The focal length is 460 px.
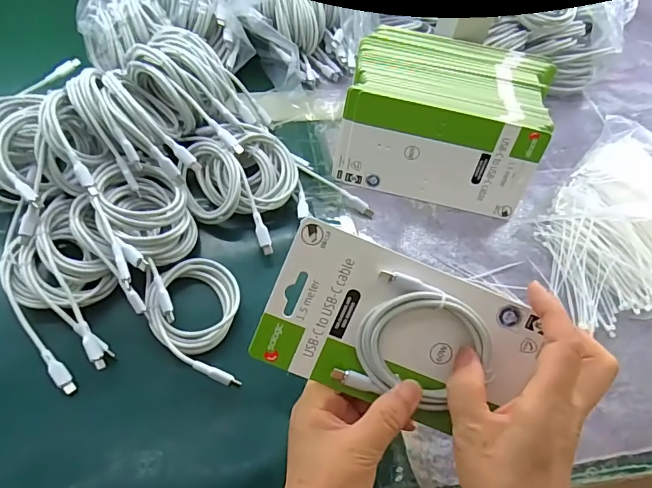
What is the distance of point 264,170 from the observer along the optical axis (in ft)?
1.514

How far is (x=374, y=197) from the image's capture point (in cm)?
48.4

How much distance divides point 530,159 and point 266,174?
25.5cm

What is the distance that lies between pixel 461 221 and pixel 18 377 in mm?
421

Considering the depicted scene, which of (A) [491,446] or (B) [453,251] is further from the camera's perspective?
(B) [453,251]

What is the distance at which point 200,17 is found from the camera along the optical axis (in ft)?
1.620

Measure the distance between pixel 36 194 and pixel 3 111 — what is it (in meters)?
0.111

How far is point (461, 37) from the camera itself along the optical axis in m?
0.478

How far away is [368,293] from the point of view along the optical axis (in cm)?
29.5

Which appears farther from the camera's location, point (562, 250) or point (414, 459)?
point (562, 250)

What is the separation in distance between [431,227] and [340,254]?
20.6 centimetres

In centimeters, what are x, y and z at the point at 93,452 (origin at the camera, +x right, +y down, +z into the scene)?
(-17.6, 15.8, 34.8)

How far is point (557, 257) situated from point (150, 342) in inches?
15.34

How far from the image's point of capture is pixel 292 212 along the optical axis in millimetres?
449

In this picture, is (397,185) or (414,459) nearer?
(414,459)

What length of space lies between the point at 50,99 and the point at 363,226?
308mm

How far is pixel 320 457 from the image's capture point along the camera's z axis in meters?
0.276

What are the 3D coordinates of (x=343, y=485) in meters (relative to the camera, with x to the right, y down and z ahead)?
(0.010, 0.139, 0.264)

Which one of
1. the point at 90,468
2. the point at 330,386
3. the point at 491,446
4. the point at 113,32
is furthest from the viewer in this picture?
the point at 113,32

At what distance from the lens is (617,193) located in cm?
47.2

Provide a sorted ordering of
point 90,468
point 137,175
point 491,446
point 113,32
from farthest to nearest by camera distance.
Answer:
1. point 113,32
2. point 137,175
3. point 90,468
4. point 491,446

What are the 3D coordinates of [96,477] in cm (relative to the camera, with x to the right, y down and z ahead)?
(-16.9, 17.2, 33.9)

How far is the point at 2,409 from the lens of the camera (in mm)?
355
